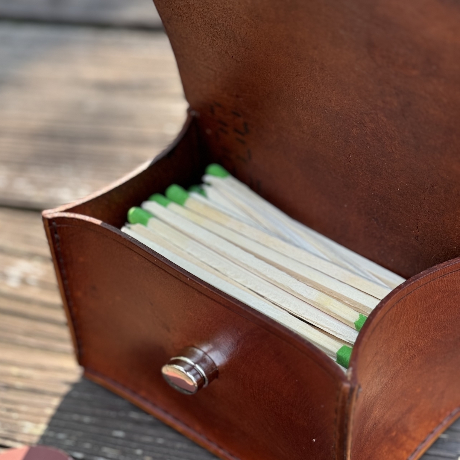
[request] Estimate the camera's range to the wooden match stick at 244,275. Reply in plain English.
[reply] Roughly 23.4 cm from the viewpoint.
[request] Estimate the camera's range to the surface at 158,343. Reply in plain English.
[reply] Roughly 24.4 cm from the viewpoint.
[request] Estimate the camera's range to the bundle of matches. Reply in plain English.
[reply] Roughly 24.0 cm from the viewpoint.
[request] Estimate the camera's range to the surface at 31,366. Reply in plain English.
[reply] Roughly 28.0 cm from the viewpoint.
[request] Estimate the camera's range to the surface at 360,67. Reply in plain English.
[reply] Roughly 21.2 cm from the viewpoint.
[request] Estimate the camera's range to the surface at 152,231. Reply in plain English.
[reply] Roughly 24.3 cm from the viewpoint.
[request] Find the distance between the wooden match stick at 244,275 and the bundle of matches at 264,259. Reply in plain English.
[reply] roughly 0.8 cm
[request] Compute the norm of the vector from the surface at 152,231 to the surface at 360,67. Reply in plain English.
[reply] 5.8 cm or so.
